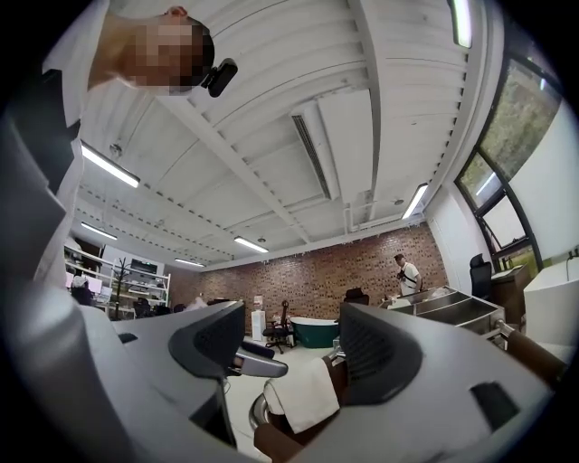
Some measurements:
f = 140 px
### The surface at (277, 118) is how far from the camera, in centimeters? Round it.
around 124 centimeters

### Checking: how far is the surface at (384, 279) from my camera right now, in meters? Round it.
around 3.04 meters

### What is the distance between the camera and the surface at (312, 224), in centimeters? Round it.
around 345 centimeters

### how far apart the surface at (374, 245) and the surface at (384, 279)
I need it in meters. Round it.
around 0.96 meters

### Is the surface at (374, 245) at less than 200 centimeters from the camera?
nope

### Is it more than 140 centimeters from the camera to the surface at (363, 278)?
yep

